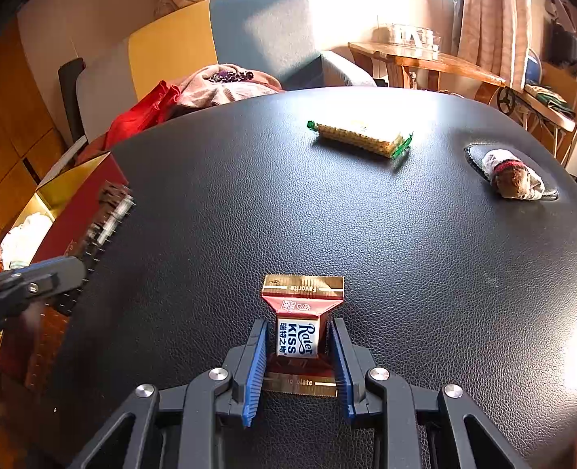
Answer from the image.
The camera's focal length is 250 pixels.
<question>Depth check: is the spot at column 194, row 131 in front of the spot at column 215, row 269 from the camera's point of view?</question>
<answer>No</answer>
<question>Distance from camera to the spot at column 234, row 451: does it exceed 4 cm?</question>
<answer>Yes</answer>
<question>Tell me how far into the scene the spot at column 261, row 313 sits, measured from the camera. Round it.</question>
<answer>~14 cm</answer>
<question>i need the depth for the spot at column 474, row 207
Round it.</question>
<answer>~17 cm</answer>
